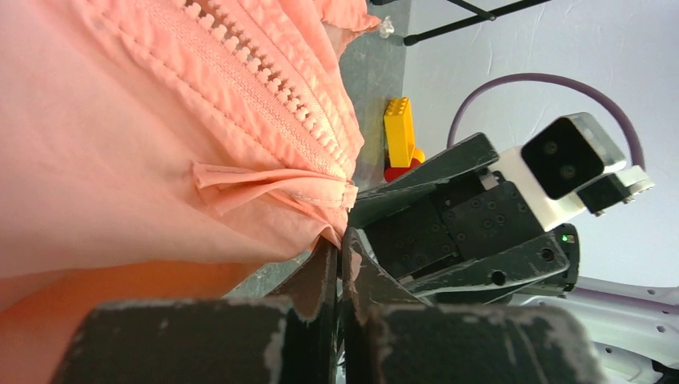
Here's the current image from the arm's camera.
pixel (592, 154) vs pixel (660, 304) nearer = pixel (592, 154)
lens-to-pixel (620, 66) distance (cm) = 61
pixel (659, 242) camera distance (cm) = 63
farther object (pixel (474, 18) | pixel (468, 85)) = pixel (468, 85)
lens-to-pixel (614, 259) distance (cm) = 66
